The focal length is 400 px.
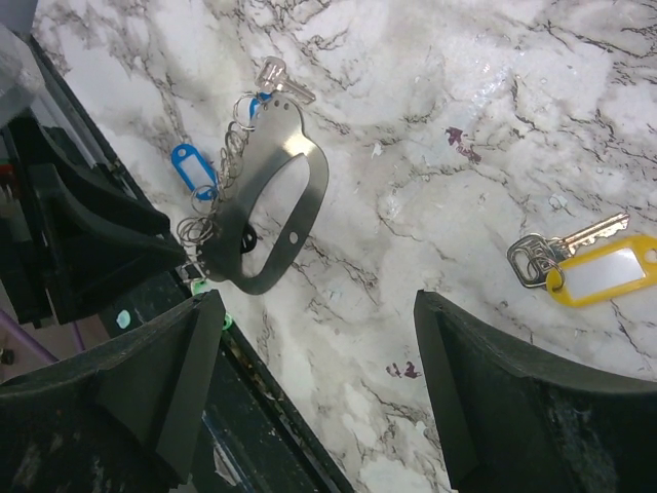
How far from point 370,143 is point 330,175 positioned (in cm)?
3.4

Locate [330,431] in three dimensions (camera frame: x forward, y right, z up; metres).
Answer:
(0.275, -0.001, -0.125)

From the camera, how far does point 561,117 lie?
0.611 feet

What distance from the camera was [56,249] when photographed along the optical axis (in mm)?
202

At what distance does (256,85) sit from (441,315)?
0.787 ft

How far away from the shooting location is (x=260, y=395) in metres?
0.318

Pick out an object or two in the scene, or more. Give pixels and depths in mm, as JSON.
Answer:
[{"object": "silver key", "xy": [279, 79], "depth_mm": 277}, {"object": "yellow-tagged key", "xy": [600, 269], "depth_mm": 179}, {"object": "plate", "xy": [269, 205], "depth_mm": 291}]

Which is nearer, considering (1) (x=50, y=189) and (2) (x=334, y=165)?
(1) (x=50, y=189)

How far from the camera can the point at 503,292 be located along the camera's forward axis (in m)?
0.206

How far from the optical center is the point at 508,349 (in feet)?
0.283

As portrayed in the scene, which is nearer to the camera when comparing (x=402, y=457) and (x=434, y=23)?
(x=434, y=23)

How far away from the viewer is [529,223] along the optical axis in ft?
0.646

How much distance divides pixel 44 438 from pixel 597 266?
0.667ft

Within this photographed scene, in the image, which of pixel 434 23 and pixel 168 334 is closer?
pixel 168 334

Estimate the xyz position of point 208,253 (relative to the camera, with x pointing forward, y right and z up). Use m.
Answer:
(0.329, -0.100, -0.003)

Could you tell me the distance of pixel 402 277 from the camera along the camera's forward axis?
0.776 ft

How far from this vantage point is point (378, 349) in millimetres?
249
